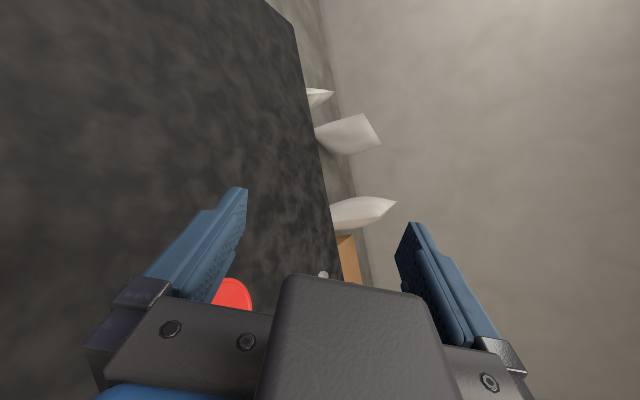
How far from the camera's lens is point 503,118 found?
2.468 m

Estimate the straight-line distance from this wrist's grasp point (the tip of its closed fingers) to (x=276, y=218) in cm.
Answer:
42.9

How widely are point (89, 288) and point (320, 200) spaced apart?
567 mm

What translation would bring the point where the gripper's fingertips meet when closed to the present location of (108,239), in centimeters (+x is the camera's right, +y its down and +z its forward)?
(-24.2, 3.0, 13.6)

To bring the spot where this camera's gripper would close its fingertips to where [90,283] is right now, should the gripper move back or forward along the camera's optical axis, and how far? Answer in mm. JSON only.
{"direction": "forward", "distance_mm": 116}

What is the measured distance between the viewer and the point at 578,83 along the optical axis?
221.2 cm

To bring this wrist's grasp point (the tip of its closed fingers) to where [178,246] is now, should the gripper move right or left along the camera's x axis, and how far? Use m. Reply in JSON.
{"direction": "left", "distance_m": 0.056}

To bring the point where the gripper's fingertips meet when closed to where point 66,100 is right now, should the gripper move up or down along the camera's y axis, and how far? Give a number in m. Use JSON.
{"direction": "up", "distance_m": 0.122}

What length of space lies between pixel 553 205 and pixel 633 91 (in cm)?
103.5

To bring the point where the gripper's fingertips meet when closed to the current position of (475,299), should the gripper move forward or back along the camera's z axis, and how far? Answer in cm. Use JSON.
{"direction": "back", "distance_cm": 5.3}

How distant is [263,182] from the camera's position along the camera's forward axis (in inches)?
21.77

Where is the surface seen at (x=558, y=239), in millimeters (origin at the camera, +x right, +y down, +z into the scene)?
(2214, 367, 2415)

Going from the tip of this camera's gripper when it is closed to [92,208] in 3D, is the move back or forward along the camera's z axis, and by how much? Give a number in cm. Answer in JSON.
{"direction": "forward", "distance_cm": 12.8}

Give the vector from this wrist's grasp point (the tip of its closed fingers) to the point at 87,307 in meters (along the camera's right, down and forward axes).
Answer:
(-0.243, 0.096, 0.111)

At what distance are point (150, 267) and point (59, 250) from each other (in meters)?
0.264

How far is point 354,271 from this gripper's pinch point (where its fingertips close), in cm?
170.3

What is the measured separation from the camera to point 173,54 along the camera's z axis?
0.406m

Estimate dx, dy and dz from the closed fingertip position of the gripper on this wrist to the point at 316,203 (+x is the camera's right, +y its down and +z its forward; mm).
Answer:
(-13, -5, 594)

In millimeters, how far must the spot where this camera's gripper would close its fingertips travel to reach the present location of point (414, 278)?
57

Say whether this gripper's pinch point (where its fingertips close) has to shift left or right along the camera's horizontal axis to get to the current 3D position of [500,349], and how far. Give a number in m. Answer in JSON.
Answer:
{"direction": "right", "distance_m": 0.055}
